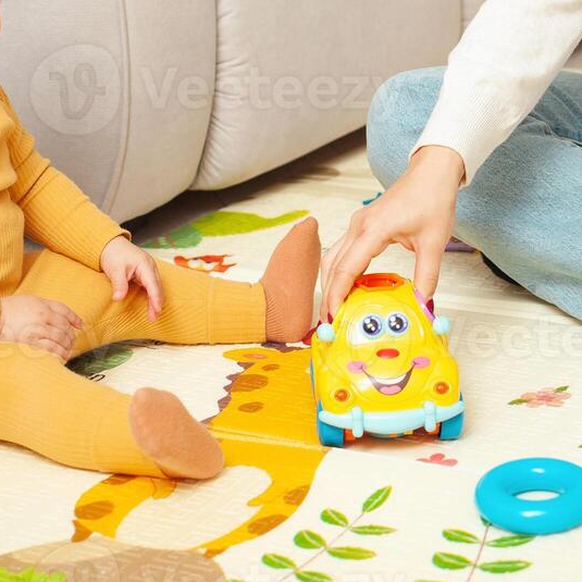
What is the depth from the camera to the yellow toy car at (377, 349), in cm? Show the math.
Opposite edges: (387, 272), (387, 439)
Physical span across the line of sight ≈ 10.5 cm
Span in pixels = 439 - 272 = 167 px
Focal length ≈ 1440 px
Distance = focal length · physical span / span in pixels = 1440 · 10.5 / 167 = 90.5 cm
